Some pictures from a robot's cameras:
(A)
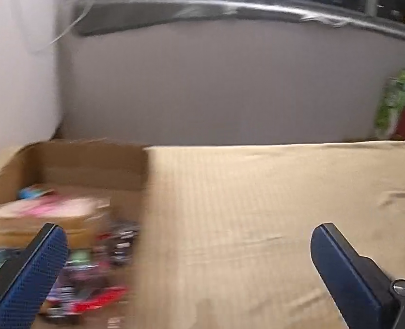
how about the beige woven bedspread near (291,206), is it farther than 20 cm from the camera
Yes

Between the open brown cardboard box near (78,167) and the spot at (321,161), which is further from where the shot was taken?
The spot at (321,161)

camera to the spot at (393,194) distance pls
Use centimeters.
38.6 cm

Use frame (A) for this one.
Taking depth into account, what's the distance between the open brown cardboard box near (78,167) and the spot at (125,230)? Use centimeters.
10.7 cm

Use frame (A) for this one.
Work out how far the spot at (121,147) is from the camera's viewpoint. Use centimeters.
33.7 cm

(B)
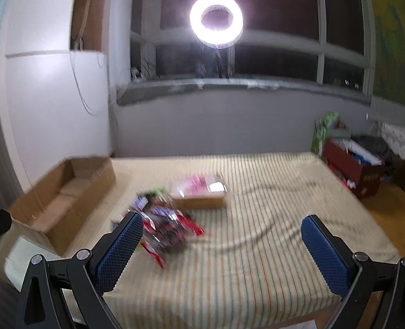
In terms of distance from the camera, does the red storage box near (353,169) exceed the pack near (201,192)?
Yes

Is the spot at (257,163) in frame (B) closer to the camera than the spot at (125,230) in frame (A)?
No

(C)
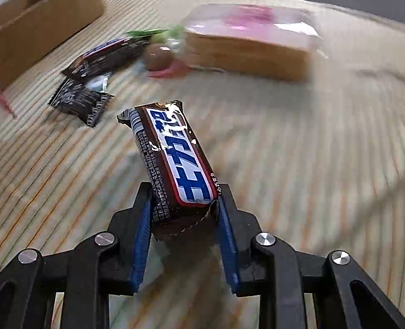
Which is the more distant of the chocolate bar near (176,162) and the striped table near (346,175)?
The striped table

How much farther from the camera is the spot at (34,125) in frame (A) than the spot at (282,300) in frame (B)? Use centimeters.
42.1 cm

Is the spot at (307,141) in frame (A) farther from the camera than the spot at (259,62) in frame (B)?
No

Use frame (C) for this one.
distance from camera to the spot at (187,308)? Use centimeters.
10.0 cm

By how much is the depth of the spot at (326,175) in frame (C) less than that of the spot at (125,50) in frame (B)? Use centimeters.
81.0 cm

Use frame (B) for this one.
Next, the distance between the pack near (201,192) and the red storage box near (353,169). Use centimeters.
69.6 cm

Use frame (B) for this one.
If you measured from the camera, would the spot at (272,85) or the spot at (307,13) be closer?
The spot at (272,85)

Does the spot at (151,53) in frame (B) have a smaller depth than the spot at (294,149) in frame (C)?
No

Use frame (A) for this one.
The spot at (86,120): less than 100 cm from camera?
Yes

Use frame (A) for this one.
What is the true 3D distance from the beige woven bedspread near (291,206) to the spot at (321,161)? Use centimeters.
12.7 cm

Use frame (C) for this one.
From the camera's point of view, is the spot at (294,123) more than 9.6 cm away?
Yes

